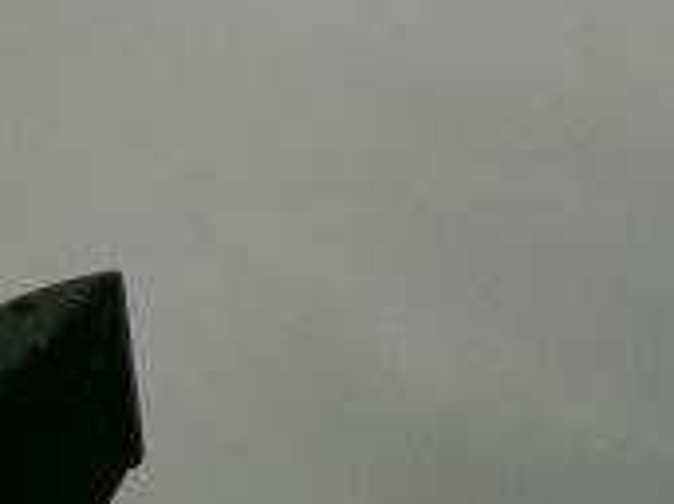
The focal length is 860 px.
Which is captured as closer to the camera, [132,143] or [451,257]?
[451,257]

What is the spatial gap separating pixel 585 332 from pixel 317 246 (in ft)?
0.161

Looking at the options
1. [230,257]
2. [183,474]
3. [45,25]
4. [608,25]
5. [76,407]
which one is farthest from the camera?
[45,25]

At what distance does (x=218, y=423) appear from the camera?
0.446 ft

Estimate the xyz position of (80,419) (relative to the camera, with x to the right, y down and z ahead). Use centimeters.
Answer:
(-2.3, 1.5, 8.3)

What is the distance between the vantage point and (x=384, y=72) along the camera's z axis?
0.579 ft

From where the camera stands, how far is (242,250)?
15.5cm

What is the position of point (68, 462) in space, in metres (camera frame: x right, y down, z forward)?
(-0.024, 0.019, 0.080)

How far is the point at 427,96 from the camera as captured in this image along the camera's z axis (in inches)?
6.72

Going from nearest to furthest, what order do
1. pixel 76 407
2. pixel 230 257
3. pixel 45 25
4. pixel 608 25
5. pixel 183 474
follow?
pixel 76 407
pixel 183 474
pixel 230 257
pixel 608 25
pixel 45 25

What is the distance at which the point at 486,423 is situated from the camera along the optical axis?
129 millimetres

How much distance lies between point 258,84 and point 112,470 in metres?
0.106

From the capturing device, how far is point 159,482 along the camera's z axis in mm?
132

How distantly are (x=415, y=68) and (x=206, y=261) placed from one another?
0.196 ft

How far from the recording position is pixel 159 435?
0.136 m

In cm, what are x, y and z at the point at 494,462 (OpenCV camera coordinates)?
(2.4, 3.1, 12.5)

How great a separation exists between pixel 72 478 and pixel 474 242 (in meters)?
0.086

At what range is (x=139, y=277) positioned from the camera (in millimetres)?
155

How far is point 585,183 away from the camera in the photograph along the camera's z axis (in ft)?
0.501

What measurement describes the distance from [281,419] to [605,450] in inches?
1.94

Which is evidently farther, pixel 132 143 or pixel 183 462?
pixel 132 143

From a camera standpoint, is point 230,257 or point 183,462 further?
point 230,257
